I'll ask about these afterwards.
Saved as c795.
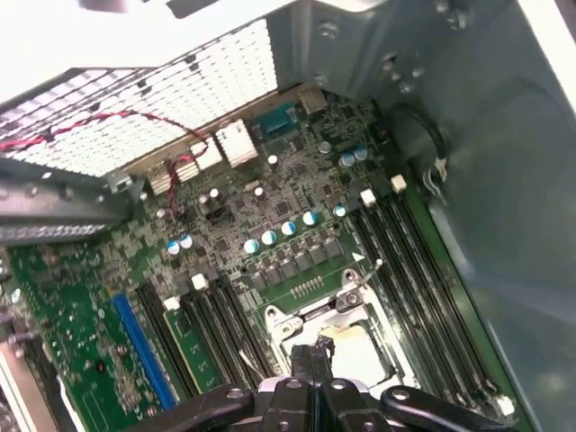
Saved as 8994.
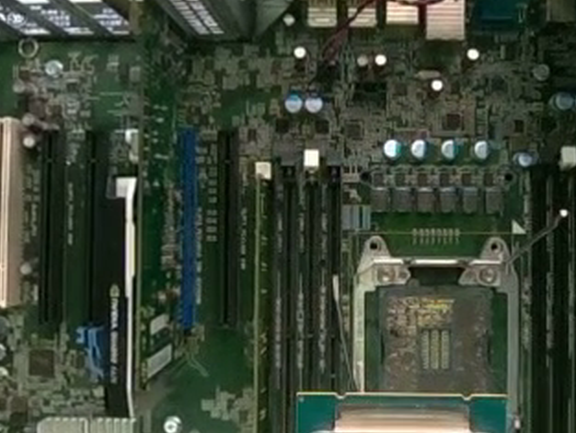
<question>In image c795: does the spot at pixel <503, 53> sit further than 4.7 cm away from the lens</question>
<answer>Yes</answer>
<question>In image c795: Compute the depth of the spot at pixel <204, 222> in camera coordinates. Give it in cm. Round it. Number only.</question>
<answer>24</answer>
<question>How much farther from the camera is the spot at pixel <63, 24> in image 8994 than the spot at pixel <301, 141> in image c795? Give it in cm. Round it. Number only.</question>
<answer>10</answer>
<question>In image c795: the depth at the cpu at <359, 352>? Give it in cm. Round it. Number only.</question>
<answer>22</answer>
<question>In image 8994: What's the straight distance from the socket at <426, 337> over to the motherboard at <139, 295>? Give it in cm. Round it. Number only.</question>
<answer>13</answer>
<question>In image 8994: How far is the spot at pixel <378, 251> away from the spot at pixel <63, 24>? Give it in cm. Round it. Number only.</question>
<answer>17</answer>
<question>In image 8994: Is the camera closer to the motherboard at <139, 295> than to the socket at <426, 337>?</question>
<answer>Yes</answer>
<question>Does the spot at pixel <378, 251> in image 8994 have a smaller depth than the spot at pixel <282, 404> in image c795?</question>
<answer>No</answer>
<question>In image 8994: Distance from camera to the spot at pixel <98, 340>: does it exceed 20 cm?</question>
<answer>Yes</answer>
